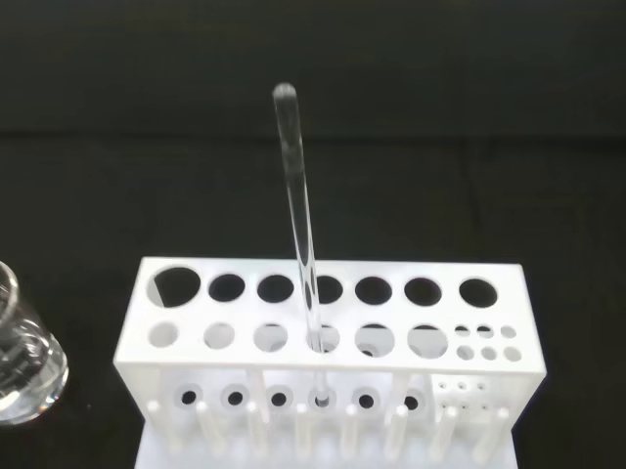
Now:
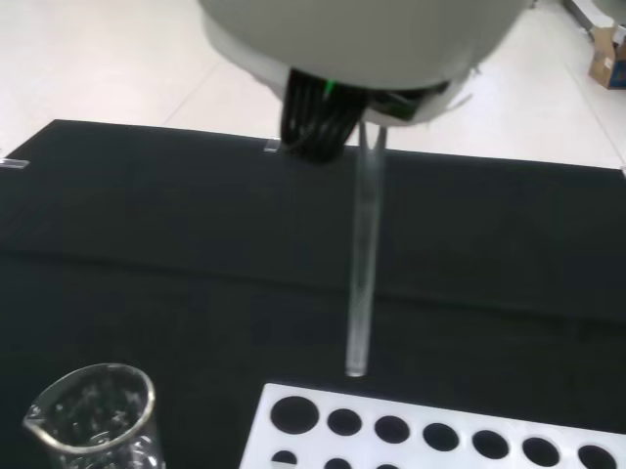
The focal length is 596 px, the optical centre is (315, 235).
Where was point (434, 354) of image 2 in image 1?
[338, 194]
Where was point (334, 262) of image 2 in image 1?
[232, 104]
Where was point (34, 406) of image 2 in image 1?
out of view
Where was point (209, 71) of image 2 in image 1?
out of view
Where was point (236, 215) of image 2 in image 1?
[119, 59]
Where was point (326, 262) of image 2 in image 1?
[223, 105]
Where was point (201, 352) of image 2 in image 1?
[92, 220]
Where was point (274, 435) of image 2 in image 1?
[152, 310]
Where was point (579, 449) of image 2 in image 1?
[461, 285]
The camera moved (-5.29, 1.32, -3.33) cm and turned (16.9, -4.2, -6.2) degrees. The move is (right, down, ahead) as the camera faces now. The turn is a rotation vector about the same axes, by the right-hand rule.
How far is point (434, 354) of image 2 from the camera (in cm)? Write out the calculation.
Same point in image 1: (338, 194)
Lens distortion: small
With the camera's turn undone = (338, 194) rotated by (-16.9, 4.2, 6.2) degrees = (378, 378)
Shift in x = 378 - 434 = -56 px
Pixels from centre = 378 - 315 = 63 px
Depth = (focal length * move right - pixels from centre * move ahead) / shift = (596 * (-5.29) - 63 * (-3.33)) / (-56) = (-3152.84 - (-209.79)) / (-56) = -2943.05 / (-56) = 52.6 cm
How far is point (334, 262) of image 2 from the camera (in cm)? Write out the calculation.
Same point in image 1: (232, 104)
Lens distortion: small
With the camera's turn undone = (232, 104) rotated by (-16.9, 4.2, 6.2) degrees = (282, 276)
Shift in x = 282 - 334 = -52 px
Pixels from centre = 282 - 315 = -33 px
Depth = (focal length * move right - pixels from centre * move ahead) / shift = (596 * (-5.29) - (-33) * (-3.33)) / (-52) = (-3152.84 - 109.89) / (-52) = -3262.73 / (-52) = 62.7 cm
